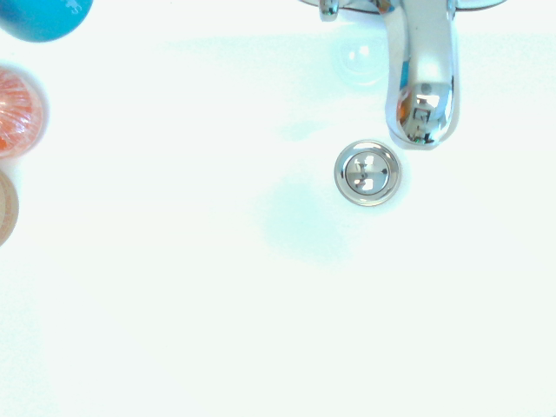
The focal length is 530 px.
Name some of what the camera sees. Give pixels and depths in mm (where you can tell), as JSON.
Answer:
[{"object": "curved spout", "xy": [423, 78]}, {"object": "drain", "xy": [367, 174], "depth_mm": 493}]

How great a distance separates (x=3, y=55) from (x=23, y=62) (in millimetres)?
23

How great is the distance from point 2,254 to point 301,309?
0.292 m

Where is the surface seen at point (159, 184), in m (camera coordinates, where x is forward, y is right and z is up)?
(0.511, -0.116, 0.018)

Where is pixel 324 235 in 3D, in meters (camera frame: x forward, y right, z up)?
(0.497, 0.043, -0.031)

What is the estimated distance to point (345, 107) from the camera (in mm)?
509

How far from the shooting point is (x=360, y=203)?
49.4 cm

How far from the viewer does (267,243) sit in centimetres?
50.0

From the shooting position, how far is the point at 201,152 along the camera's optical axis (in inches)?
20.13

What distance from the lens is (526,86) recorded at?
49.5 cm

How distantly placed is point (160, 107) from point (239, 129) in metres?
0.081

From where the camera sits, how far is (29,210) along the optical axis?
51.4 cm

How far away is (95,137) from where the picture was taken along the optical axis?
0.518 meters

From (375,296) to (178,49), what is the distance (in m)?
0.305

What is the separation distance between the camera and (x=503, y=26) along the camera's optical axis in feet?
1.638
